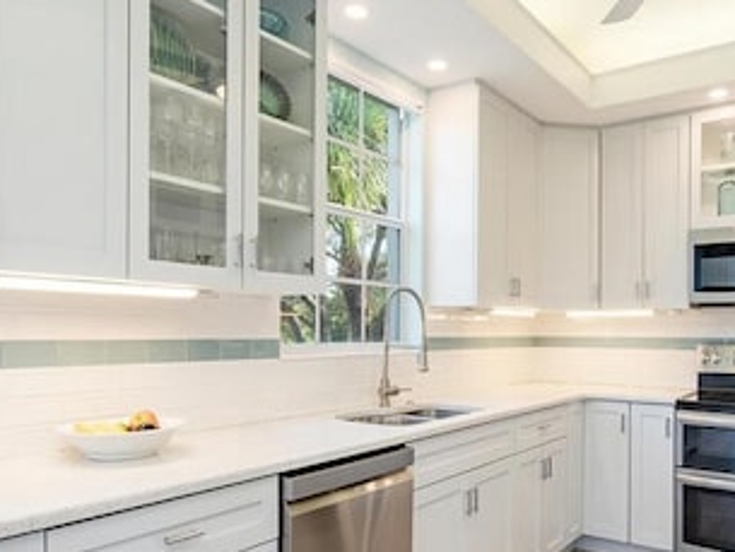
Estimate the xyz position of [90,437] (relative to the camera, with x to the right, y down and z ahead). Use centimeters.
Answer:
(-71, 43, 178)

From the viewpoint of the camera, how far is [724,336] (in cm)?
377

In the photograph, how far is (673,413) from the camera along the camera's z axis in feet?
11.1

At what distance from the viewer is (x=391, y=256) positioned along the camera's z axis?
3.52m

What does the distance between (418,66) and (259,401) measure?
1807 mm

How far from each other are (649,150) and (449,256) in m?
1.50

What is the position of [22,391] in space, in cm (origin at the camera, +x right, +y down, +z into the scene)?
(-96, 34, 195)

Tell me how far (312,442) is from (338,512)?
0.25m

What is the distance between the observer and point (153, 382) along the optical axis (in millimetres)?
2273

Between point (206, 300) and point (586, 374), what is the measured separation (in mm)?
2826

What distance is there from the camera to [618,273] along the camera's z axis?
3.95 meters

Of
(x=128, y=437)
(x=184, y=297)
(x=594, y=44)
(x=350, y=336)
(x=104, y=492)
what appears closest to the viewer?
(x=104, y=492)

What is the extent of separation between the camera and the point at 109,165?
6.14 ft

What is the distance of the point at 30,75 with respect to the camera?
174 centimetres

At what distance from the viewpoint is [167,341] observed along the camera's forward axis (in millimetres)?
2332

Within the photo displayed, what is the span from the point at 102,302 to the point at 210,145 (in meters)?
0.60

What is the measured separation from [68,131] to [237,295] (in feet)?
3.03

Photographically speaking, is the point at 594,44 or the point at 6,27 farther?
the point at 594,44

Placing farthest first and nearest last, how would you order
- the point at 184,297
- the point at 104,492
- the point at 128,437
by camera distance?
the point at 184,297 → the point at 128,437 → the point at 104,492

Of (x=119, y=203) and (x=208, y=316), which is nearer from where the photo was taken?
(x=119, y=203)

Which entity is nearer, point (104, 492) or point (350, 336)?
point (104, 492)

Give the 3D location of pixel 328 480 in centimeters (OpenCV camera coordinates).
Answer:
(-11, 62, 194)

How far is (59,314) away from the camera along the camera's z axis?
2.06m
